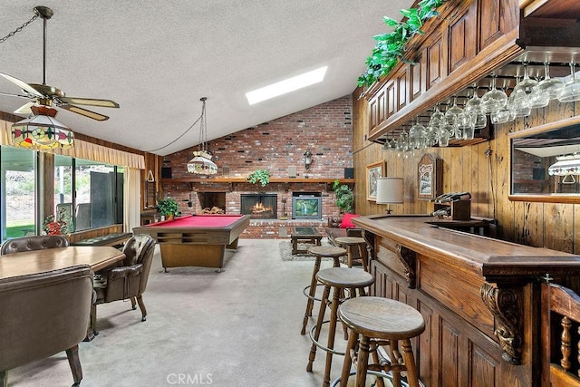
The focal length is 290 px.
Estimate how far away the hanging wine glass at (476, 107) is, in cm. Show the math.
Edge pixels: (473, 87), (486, 126)
Actual size ≈ 20.2 cm
Size in the image = √((486 − 473)² + (126 − 87)²) = 41 px
Distance = focal length × actual size ÷ size in the image = 290 × 20.2 ÷ 41 = 142.9 cm
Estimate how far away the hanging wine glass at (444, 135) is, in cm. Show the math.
Edge pixels: (443, 127), (443, 147)
Actual size ≈ 12.6 cm
Size in the image = 147 − 127 = 20 px
Distance = focal length × actual size ÷ size in the image = 290 × 12.6 ÷ 20 = 182.7 cm
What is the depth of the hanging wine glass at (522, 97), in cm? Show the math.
Edge pixels: (517, 76), (524, 117)
Actual size ≈ 18.2 cm
Size in the image = √((524 − 517)² + (117 − 76)²) = 42 px
Distance = focal length × actual size ÷ size in the image = 290 × 18.2 ÷ 42 = 125.7 cm
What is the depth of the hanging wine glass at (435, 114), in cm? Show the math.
Edge pixels: (439, 103), (433, 125)
Actual size ≈ 13.8 cm
Size in the image = √((439 − 433)² + (125 − 103)²) = 23 px
Distance = focal length × actual size ÷ size in the image = 290 × 13.8 ÷ 23 = 174.0 cm
